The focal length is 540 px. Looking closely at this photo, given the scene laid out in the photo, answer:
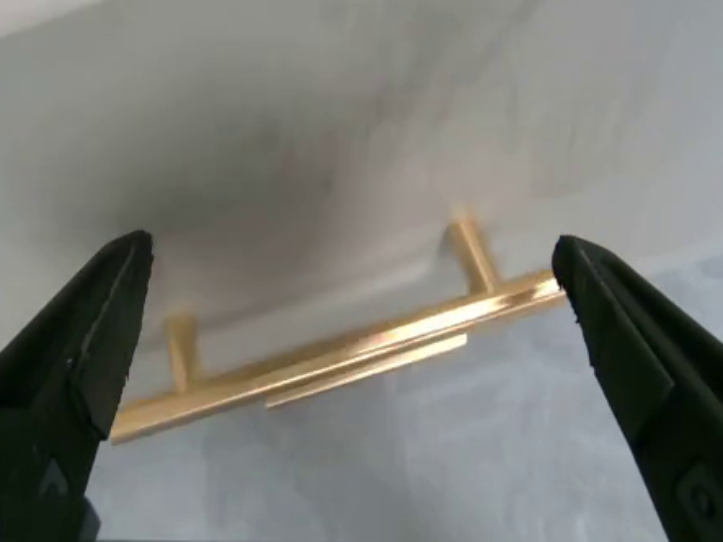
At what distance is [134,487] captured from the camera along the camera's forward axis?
565 millimetres

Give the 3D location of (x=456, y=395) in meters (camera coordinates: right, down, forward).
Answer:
(0.095, 0.126, 0.552)

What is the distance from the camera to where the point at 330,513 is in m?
0.531

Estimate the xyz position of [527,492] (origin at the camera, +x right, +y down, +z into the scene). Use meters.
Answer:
(0.157, 0.209, 0.521)

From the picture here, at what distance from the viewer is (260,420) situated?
1.868 ft

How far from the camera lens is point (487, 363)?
55.8 centimetres

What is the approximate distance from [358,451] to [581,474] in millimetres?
212

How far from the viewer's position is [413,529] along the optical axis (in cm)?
51.9

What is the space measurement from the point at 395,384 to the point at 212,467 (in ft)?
0.702

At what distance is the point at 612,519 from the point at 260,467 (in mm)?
338

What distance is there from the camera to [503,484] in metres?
0.523

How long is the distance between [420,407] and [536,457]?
117 millimetres

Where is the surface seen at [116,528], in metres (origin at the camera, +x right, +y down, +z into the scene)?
(-0.259, 0.272, 0.546)

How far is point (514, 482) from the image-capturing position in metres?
0.523

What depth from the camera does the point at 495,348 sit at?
0.561 m

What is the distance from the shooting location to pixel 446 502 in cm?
52.3

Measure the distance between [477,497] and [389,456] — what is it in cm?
9.0
